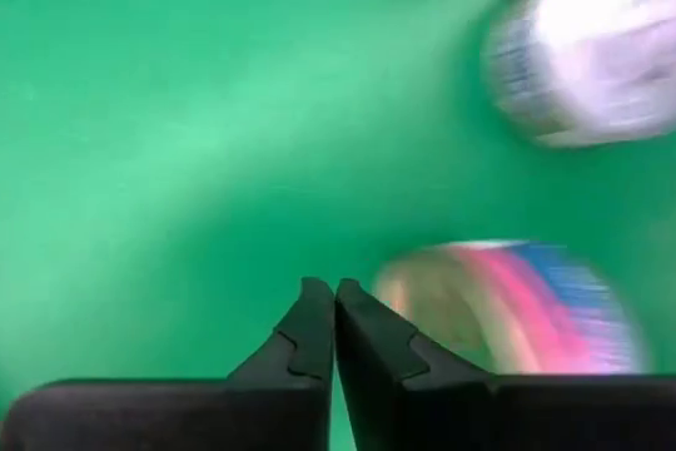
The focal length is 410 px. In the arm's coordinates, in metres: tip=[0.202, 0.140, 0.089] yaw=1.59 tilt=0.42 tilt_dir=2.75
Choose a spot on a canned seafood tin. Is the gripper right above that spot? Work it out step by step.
Canned seafood tin: at (587, 58)
Going straight down, the gripper lands at: (285, 277)
Offset right in the picture ≈ 0.112 m
Offset up in the picture ≈ 0.089 m
Picture right, in the arm's axes = (cos(yaw), sin(yaw)) = (cos(1.59), sin(1.59)) = (-0.019, 1.000)
Picture up, in the arm's axes = (-sin(yaw), cos(yaw)) = (-1.000, -0.019)
Move = offset right * picture right + offset up * picture up = 0.112 * (-0.019, 1.000) + 0.089 * (-1.000, -0.019) = (-0.091, 0.110) m
Target = tip + move = (0.202, 0.140) + (-0.091, 0.110) = (0.111, 0.250) m
Distance to move = sqrt((-0.091)^2 + 0.110^2) = 0.143 m
Lined up (within 0.02 m)? 0.143 >= 0.02, so no
